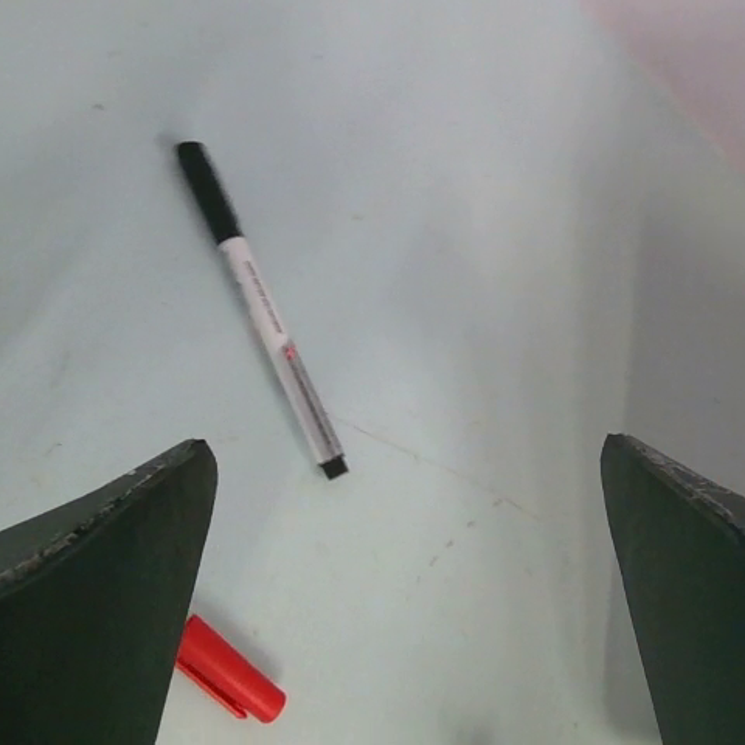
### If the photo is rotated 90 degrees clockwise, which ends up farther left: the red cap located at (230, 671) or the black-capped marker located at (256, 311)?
The red cap.

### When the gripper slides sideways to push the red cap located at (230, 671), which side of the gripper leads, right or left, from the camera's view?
Left.

